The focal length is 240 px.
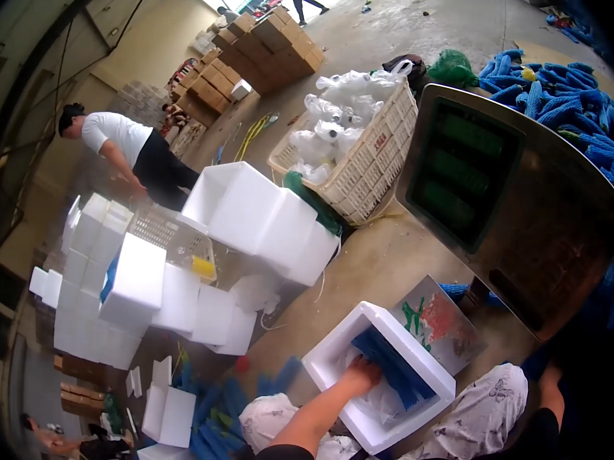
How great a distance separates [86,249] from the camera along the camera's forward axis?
1100 mm

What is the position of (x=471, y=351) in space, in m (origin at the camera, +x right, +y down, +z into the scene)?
(0.431, 0.315, 0.438)

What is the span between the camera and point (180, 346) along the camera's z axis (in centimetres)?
122.6

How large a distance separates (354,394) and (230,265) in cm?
117.1

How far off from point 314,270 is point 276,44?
1.76 metres

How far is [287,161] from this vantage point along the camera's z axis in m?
1.01

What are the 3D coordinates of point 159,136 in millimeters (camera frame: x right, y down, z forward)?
(-877, -561, 1136)

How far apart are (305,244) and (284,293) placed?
269mm

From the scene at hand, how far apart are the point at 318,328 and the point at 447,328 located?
44.1 centimetres

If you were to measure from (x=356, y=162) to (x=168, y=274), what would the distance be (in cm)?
74.7

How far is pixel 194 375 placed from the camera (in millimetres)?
1005

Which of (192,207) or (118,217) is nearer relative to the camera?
(192,207)

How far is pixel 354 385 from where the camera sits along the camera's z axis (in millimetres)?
450

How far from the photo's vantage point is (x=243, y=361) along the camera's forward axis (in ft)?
3.03

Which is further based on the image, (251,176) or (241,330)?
(241,330)

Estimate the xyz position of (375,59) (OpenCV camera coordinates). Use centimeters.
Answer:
(53.4, -124.4, 134.9)

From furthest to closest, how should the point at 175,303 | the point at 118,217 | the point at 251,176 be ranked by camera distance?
the point at 118,217 → the point at 175,303 → the point at 251,176

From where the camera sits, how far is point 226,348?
0.86 metres

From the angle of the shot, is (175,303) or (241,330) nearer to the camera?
(175,303)

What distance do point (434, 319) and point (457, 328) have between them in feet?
0.25

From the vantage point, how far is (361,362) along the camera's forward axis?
55.9 cm

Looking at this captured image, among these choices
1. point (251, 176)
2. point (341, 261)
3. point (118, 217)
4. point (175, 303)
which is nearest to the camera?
point (251, 176)

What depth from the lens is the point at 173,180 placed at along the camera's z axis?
1.23m
